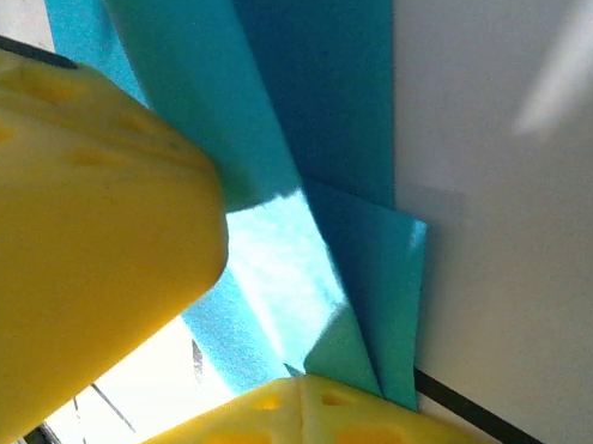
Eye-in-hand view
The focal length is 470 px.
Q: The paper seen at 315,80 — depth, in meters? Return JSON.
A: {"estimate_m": 0.066}
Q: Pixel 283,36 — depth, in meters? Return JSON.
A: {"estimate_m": 0.066}
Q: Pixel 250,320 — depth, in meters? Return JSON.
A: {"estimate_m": 0.093}
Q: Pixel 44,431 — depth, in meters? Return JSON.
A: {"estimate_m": 0.299}
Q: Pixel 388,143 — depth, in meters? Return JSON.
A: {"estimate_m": 0.063}
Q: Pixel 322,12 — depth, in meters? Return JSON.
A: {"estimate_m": 0.062}
